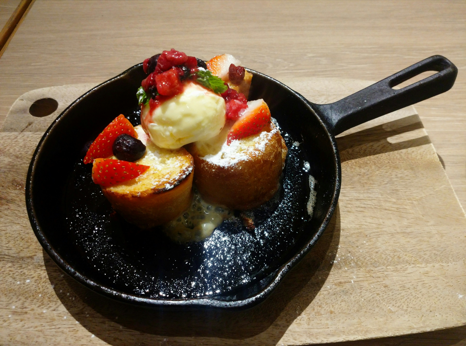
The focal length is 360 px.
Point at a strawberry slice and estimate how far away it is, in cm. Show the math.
Location: (115, 171)
Edges: (92, 173), (148, 168)
Size in the image = √((148 - 92)² + (173 - 168)²) = 56 px
Actual size ≈ 2.8 cm
Distance from the camera = focal length · actual size / size in the image = 360 · 2.8 / 56 = 18.0 cm
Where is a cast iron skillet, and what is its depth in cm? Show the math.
Location: (139, 244)
Edges: (38, 238), (449, 88)
Size in the image = √((449 - 38)² + (238 - 88)²) = 438 px
Actual size ≈ 25.2 cm
Distance from the camera = focal length · actual size / size in the image = 360 · 25.2 / 438 = 20.7 cm
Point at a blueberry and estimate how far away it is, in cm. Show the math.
Location: (128, 148)
Edges: (113, 144), (144, 152)
Size in the image = √((144 - 113)² + (152 - 144)²) = 32 px
Actual size ≈ 1.7 cm
Distance from the camera = focal length · actual size / size in the image = 360 · 1.7 / 32 = 19.1 cm
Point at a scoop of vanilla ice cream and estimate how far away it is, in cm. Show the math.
Location: (186, 117)
Edges: (147, 130), (224, 104)
Size in the image = √((224 - 147)² + (130 - 104)²) = 81 px
Actual size ≈ 4.1 cm
Distance from the camera = focal length · actual size / size in the image = 360 · 4.1 / 81 = 18.2 cm
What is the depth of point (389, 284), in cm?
19.5
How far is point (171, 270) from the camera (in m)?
0.193
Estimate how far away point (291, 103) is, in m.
0.237
